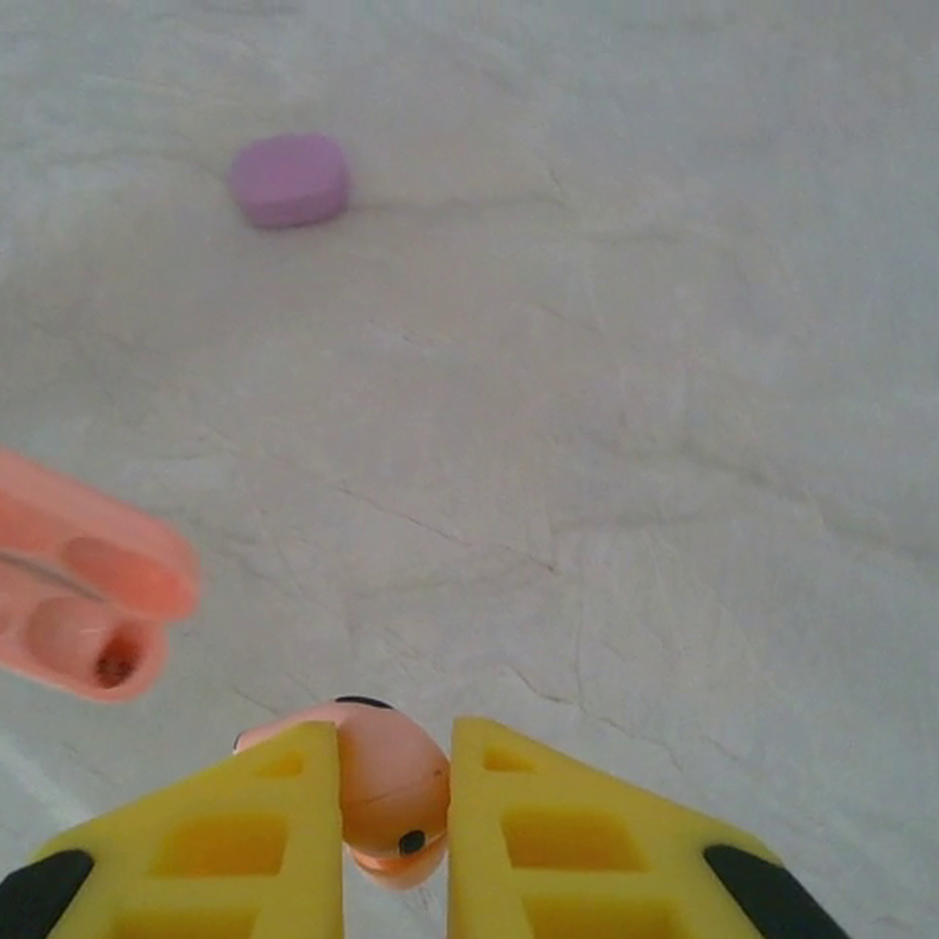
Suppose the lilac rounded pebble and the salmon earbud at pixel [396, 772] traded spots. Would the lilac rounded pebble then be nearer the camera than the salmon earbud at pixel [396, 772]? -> yes
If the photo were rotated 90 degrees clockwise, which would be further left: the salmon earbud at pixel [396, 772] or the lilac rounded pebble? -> the salmon earbud
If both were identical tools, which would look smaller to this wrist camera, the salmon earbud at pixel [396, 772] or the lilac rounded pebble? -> the lilac rounded pebble
